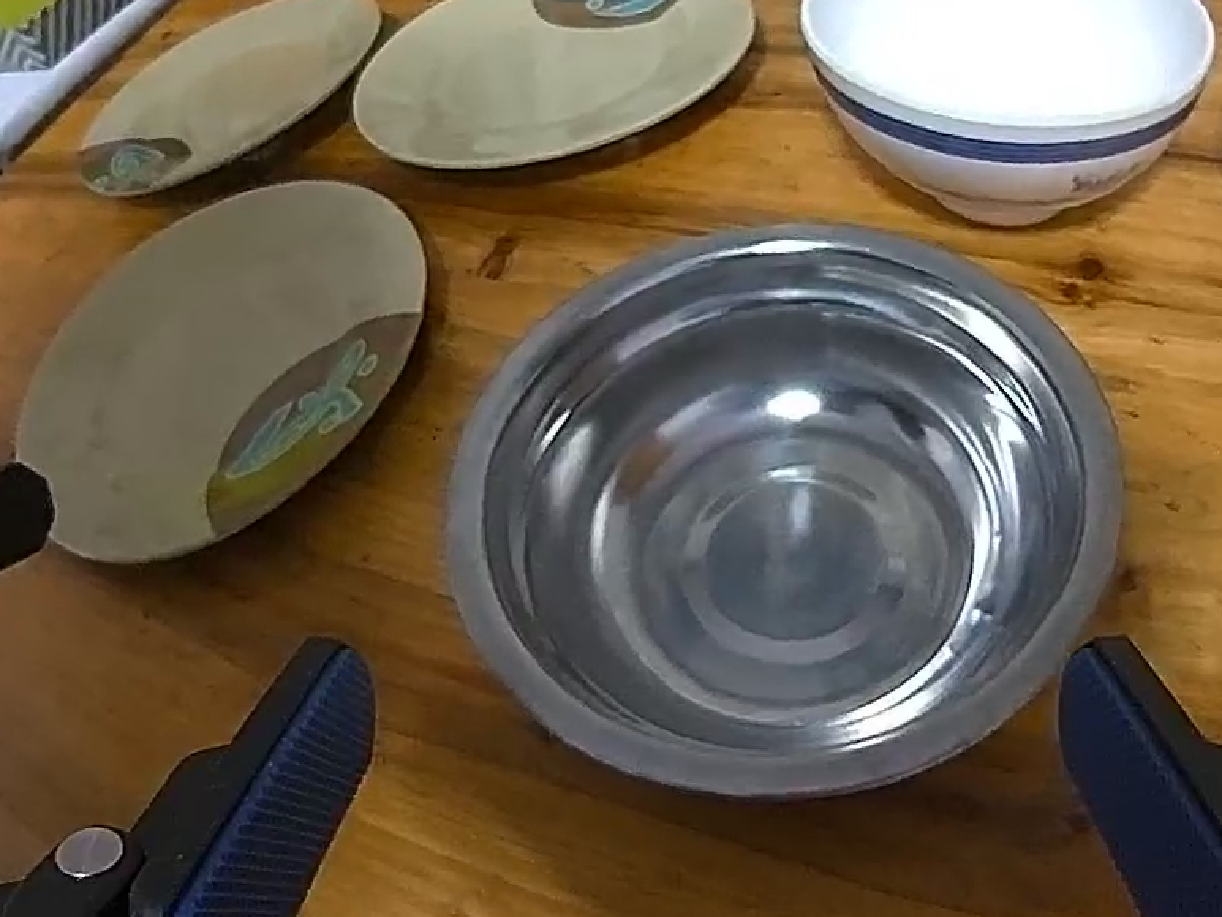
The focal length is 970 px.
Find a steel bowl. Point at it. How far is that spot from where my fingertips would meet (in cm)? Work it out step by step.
Where the fingertips would meet: at (718, 651), depth ≈ 12.9 cm
Steel bowl: at (784, 497), depth ≈ 22.1 cm
Ahead = object depth − fingertip depth = 22.1 − 12.9 = 9.2 cm
Right of the fingertips ≈ 1.6 cm
Down from the fingertips ≈ -1.0 cm
Total distance = √(ahead² + right² + down²) = √(9.2² + 1.6² + (-1.0)²) = 9.4 cm
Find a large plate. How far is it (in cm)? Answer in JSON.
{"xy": [207, 369], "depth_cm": 27.6}
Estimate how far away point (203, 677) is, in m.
0.21
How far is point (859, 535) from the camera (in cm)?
21.2
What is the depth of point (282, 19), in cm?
41.1
